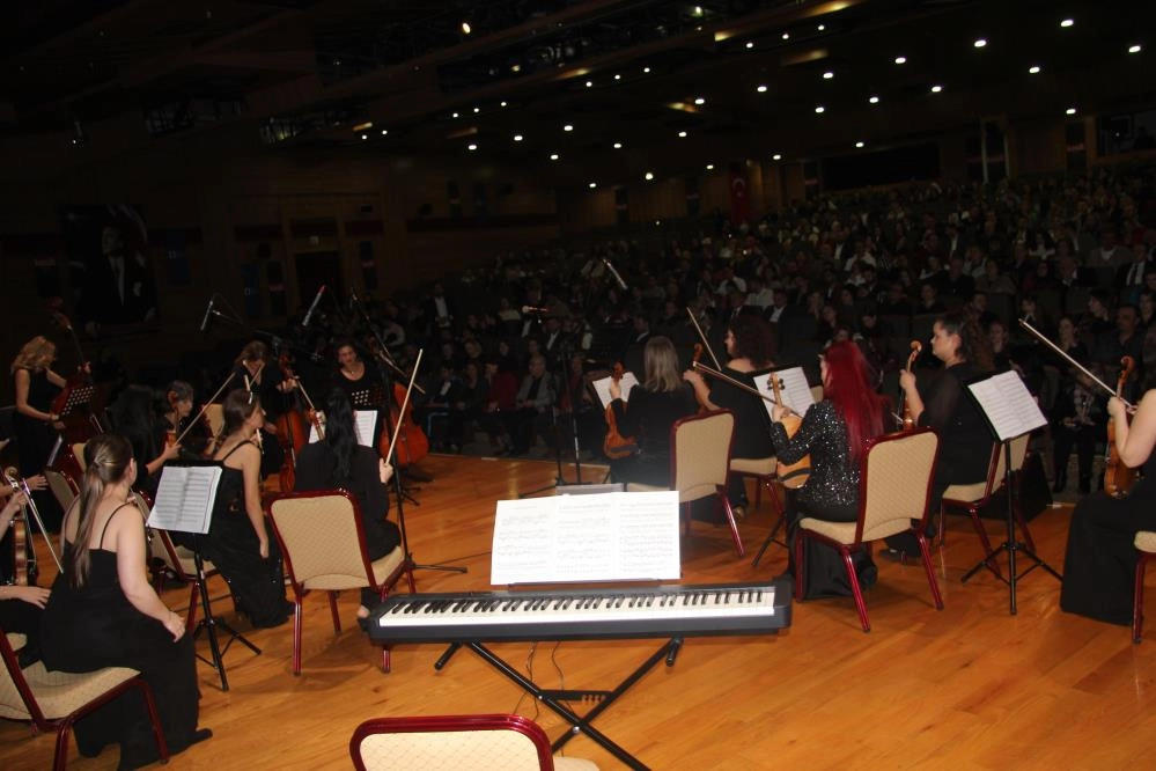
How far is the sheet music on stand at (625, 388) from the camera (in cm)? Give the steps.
Opposite edges: (597, 396), (638, 381)
True size ≈ 29.3 cm
Apparent size = sqrt((638 - 597)^2 + (396 - 381)^2) = 44 px
Focal length ≈ 940 px
Depth = focal length * true size / apparent size = 940 * 29.3 / 44 = 626.0 cm
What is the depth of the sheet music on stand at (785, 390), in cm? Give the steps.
Opposite edges: (783, 368), (801, 418)
True size ≈ 29.1 cm
Apparent size = sqrt((801 - 783)^2 + (418 - 368)^2) = 53 px
Depth = focal length * true size / apparent size = 940 * 29.1 / 53 = 516.1 cm
